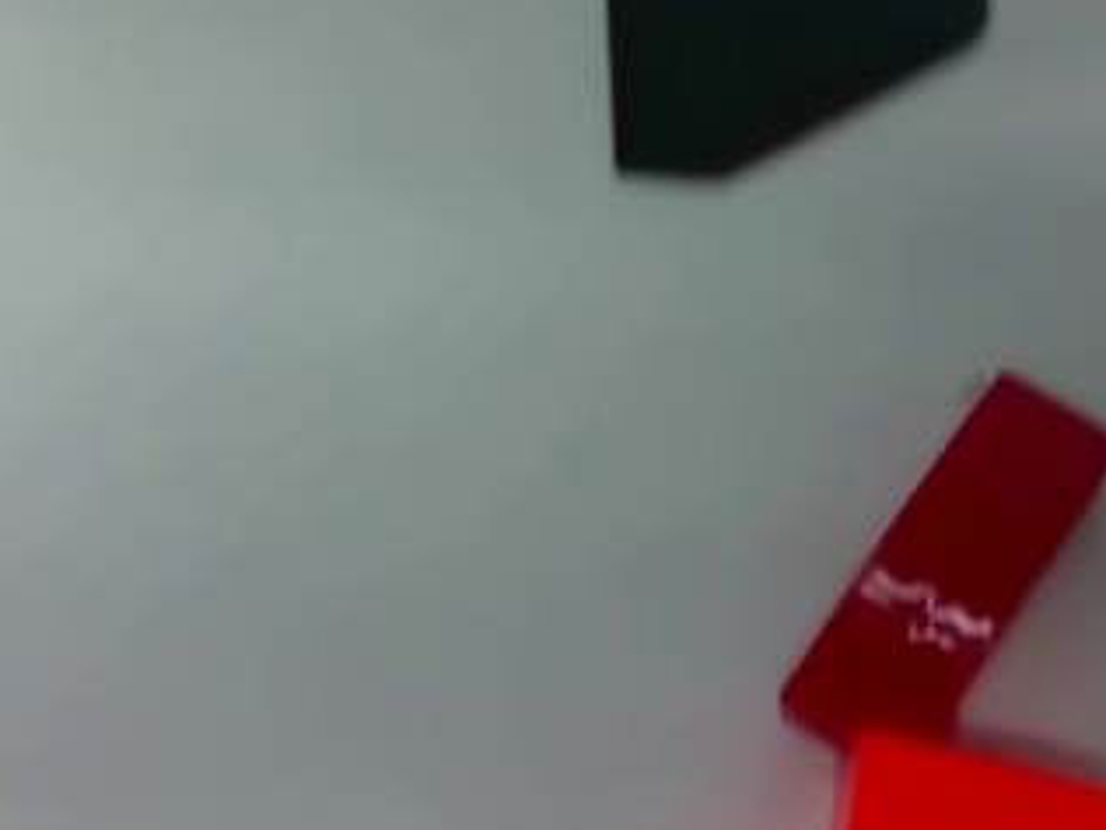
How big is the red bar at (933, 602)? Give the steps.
True size ≈ 4.6 cm
Endpoints: (844, 747), (1061, 399)
Apparent size = √((1061 - 844)² + (747 - 399)²) = 410 px
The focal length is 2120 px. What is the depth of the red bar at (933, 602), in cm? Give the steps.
Distance = focal length × true size / apparent size = 2120 × 4.6 / 410 = 23.8 cm
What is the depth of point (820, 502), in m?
0.24
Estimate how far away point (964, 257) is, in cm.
25.9
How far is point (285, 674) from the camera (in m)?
0.23
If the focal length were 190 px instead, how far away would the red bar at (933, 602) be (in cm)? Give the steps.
Distance = focal length × true size / apparent size = 190 × 4.6 / 410 = 2.1 cm
